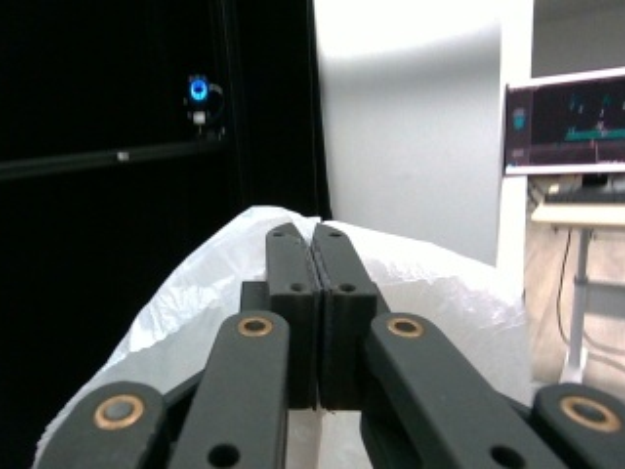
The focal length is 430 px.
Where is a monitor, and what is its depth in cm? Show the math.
Location: (590, 122)
Endpoints: (591, 72), (594, 172)
Size in pixels = sqrt((594 - 591)**2 + (172 - 72)**2) = 100 px
Physical size ~ 34.7 cm
Distance from the camera = focal length * physical size / size in pixels = 430 * 34.7 / 100 = 149.2 cm
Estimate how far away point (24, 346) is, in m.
1.183
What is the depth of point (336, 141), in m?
1.984
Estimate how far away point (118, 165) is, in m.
1.268
